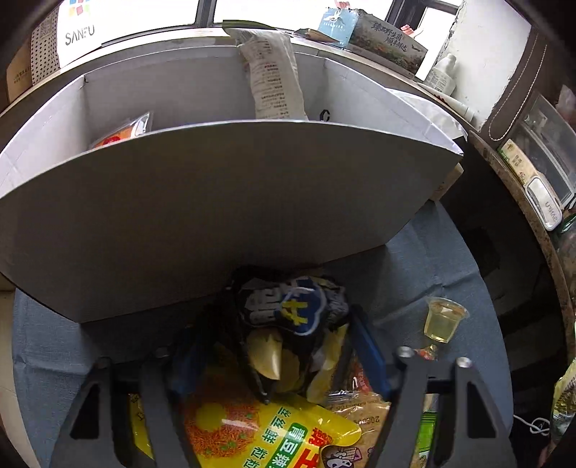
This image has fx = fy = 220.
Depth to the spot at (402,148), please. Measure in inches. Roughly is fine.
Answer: 3 in
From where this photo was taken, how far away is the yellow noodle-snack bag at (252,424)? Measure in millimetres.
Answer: 81 mm
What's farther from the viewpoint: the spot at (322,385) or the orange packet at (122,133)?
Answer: the orange packet at (122,133)
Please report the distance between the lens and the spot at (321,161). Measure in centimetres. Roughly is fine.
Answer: 8 cm
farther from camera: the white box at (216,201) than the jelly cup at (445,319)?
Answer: no
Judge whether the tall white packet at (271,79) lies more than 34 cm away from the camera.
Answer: no
